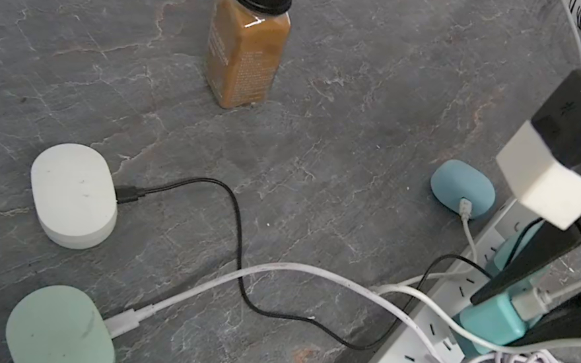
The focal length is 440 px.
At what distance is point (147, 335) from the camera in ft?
0.91

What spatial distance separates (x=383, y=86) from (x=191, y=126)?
19.8cm

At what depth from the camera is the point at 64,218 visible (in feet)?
0.90

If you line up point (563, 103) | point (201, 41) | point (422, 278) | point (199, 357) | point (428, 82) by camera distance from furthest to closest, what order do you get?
point (428, 82)
point (201, 41)
point (422, 278)
point (199, 357)
point (563, 103)

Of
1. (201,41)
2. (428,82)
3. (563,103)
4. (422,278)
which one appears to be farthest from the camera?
(428,82)

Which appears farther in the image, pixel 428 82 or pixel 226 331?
pixel 428 82

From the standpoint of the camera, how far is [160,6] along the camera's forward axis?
0.41m

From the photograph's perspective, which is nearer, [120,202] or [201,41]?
[120,202]

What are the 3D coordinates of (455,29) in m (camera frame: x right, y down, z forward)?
(0.210, -0.179, 0.542)

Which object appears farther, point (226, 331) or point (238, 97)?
point (238, 97)

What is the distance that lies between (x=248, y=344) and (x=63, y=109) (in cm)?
19.7

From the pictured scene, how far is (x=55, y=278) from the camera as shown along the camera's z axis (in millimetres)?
281

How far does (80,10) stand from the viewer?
38.3 cm

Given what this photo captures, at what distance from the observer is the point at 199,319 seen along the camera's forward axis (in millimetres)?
289

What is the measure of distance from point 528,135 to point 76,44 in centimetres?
32.8

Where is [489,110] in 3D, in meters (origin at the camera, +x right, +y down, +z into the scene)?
(0.230, -0.076, 0.483)

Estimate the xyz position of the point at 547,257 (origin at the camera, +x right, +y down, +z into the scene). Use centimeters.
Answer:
(14.3, 3.9, 22.4)

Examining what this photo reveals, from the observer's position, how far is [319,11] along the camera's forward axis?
0.47 metres

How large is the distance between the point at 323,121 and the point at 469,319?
20.6cm

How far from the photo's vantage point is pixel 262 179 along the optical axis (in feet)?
1.16

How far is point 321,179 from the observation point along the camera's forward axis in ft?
1.21

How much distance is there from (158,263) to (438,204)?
24.0cm

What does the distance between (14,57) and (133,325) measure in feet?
0.66
